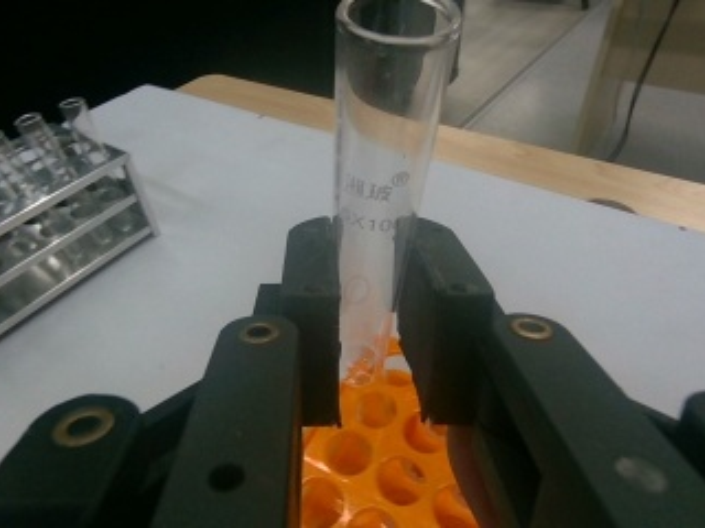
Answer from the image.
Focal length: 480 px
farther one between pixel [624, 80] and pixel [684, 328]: Pixel [624, 80]
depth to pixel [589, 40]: 8.5 ft
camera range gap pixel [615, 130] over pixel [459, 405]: 4.6 ft
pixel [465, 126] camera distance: 6.3 ft
